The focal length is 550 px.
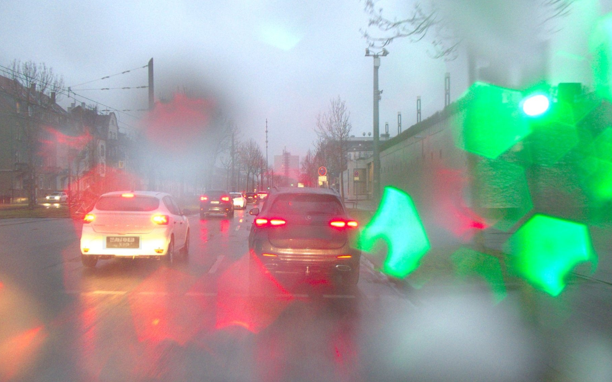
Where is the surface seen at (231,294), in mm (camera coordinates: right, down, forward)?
(-1094, 1443, 7993)

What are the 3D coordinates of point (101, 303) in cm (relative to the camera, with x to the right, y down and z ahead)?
(-374, 197, 998)

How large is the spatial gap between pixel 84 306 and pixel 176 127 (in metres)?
31.2

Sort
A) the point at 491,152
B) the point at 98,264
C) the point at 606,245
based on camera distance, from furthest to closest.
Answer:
the point at 491,152 > the point at 606,245 > the point at 98,264

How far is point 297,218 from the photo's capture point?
8.21 meters

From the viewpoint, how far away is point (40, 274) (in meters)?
10.0

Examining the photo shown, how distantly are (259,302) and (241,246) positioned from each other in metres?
0.83

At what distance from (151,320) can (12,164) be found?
7801cm

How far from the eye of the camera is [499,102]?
97.4 feet

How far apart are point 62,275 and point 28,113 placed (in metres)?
35.5

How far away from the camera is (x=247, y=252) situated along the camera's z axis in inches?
321

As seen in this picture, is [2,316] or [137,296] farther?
[137,296]

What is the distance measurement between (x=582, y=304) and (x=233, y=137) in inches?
1860

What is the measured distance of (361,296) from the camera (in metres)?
8.11

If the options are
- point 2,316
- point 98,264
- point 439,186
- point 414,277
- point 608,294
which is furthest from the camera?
point 439,186

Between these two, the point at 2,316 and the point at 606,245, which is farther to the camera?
the point at 606,245

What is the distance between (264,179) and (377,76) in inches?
718

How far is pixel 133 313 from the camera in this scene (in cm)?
1002

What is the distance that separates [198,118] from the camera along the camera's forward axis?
38.6 m

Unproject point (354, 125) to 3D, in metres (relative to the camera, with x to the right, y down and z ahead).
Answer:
(3.17, -4.12, 35.96)

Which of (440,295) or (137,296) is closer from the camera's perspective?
(440,295)

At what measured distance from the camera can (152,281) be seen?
1008cm

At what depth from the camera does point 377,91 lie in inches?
999
